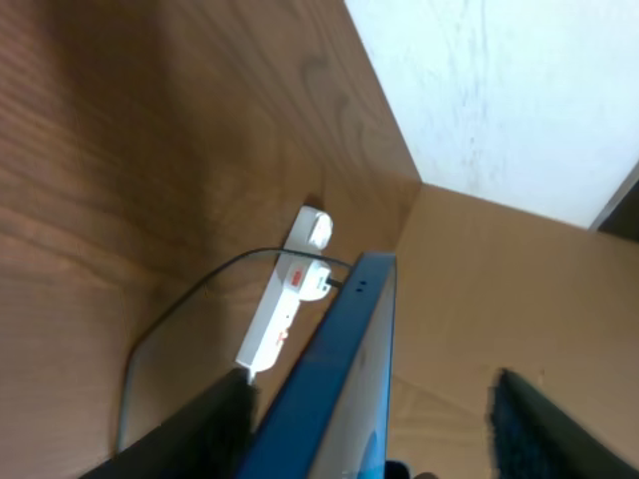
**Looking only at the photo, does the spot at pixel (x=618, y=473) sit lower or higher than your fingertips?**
Lower.

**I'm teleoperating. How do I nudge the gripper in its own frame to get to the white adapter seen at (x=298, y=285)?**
8.9cm left, 18.9cm down and 34.6cm forward.

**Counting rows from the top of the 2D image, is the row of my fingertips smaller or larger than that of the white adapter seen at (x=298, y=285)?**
Larger.

